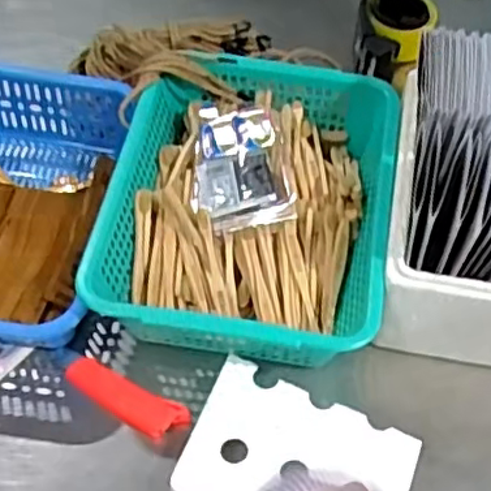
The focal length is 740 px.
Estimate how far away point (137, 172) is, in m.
0.71
